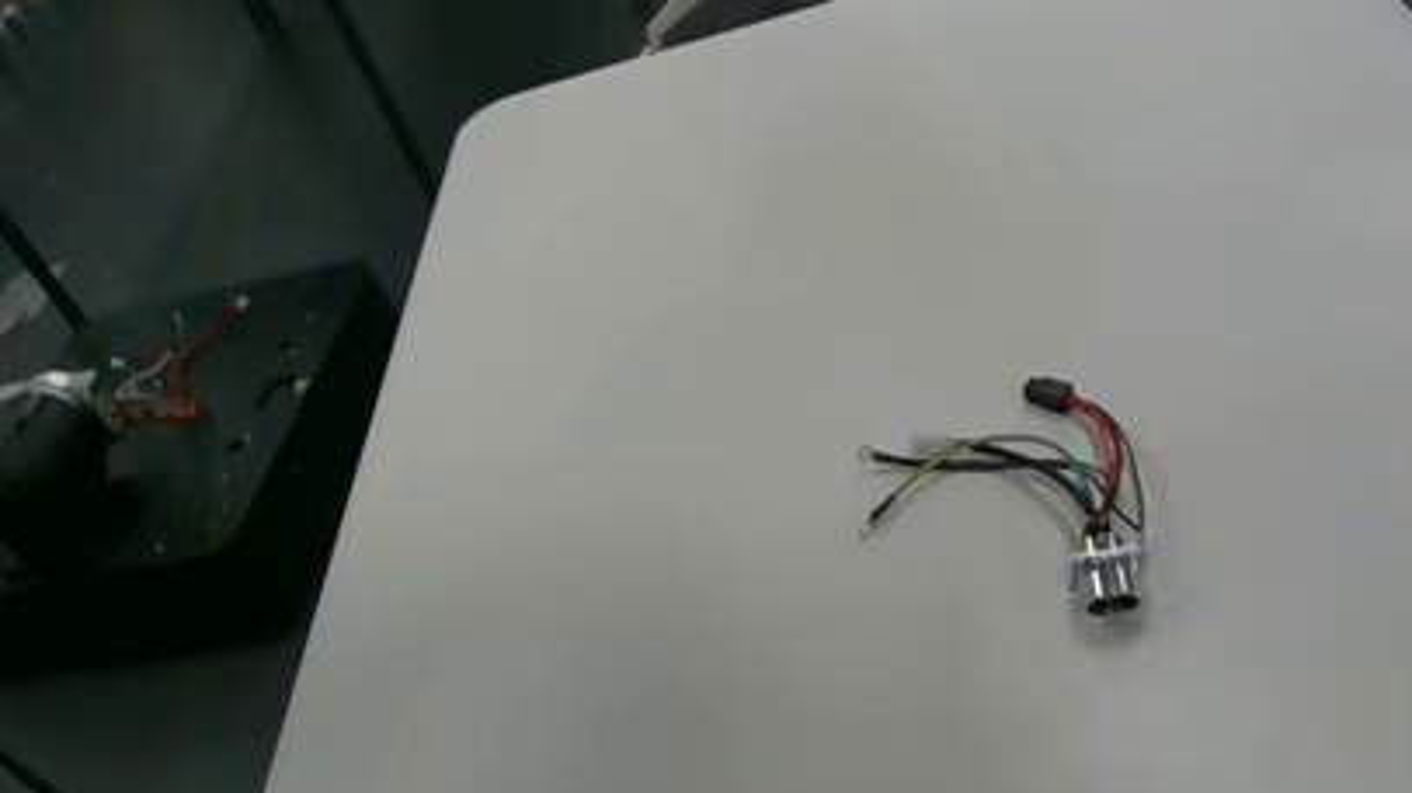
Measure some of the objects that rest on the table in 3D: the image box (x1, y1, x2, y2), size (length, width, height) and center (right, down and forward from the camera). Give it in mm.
1. wire harness with connector: [859, 376, 1148, 616], [167, 118, 21], [164, 35, 658] mm

